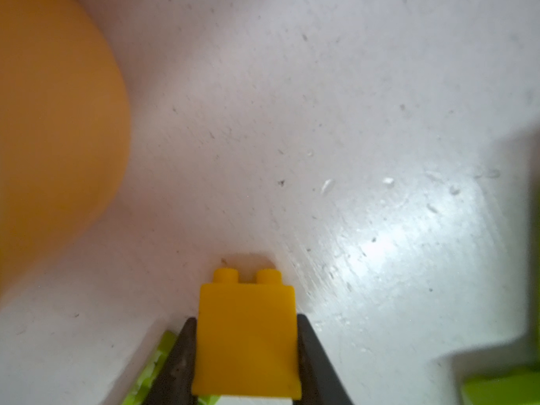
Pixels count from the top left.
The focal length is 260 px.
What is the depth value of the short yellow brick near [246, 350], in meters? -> 0.084
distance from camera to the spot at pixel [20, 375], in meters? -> 0.118
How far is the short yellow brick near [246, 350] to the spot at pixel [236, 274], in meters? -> 0.022
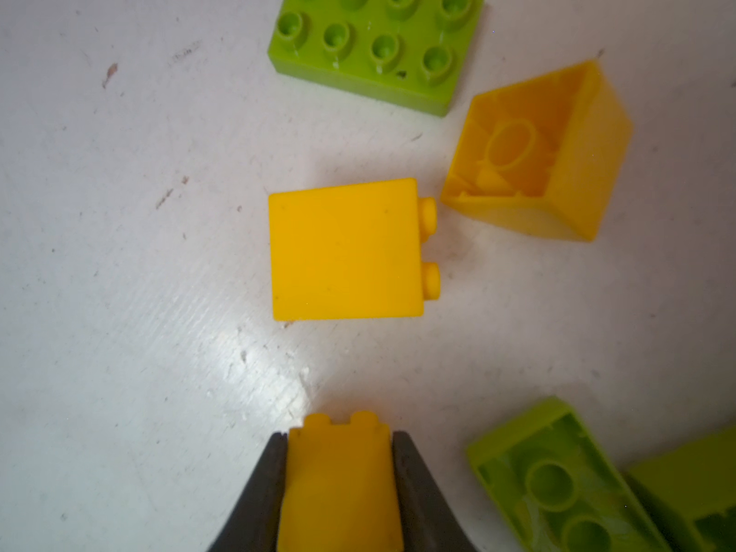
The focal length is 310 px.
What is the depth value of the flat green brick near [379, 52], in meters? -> 0.099
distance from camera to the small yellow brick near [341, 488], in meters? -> 0.081
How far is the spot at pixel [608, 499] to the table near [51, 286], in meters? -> 0.208
